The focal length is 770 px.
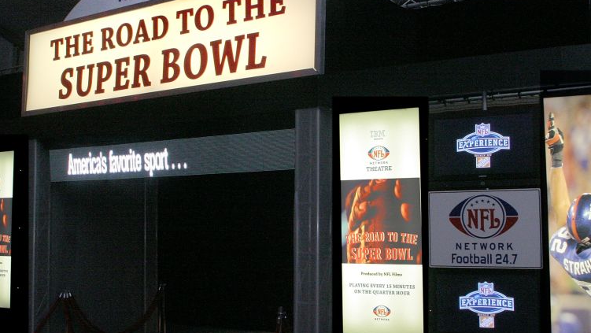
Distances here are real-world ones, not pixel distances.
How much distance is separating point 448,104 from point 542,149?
5.75 ft

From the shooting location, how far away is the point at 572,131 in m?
5.53

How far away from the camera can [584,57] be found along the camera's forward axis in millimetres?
5459

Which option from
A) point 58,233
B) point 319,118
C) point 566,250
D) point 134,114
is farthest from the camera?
point 58,233

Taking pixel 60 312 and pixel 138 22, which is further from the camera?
pixel 60 312

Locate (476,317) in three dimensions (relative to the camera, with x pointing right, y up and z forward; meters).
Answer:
(1.48, -1.23, 6.36)

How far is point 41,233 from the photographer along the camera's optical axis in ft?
29.9

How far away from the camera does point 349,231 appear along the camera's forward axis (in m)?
6.39

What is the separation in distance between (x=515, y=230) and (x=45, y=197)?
5693 millimetres

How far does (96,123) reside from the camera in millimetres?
8286

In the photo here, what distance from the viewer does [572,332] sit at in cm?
544

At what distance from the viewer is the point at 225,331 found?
33.8 feet

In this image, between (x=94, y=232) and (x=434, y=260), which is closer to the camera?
(x=434, y=260)

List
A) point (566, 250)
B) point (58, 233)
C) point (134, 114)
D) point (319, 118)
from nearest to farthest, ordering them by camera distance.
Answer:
point (566, 250) → point (319, 118) → point (134, 114) → point (58, 233)

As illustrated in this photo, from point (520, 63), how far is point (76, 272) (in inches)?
243

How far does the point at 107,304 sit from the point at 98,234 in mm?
924

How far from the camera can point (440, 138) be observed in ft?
21.1

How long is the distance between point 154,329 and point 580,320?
6.64 metres

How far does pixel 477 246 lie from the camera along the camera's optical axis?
237 inches

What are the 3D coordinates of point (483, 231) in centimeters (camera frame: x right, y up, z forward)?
(146, -51, 602)

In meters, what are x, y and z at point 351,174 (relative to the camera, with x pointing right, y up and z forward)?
(0.46, -0.06, 6.44)

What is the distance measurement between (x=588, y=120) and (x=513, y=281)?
154 cm

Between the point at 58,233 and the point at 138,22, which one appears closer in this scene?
the point at 138,22
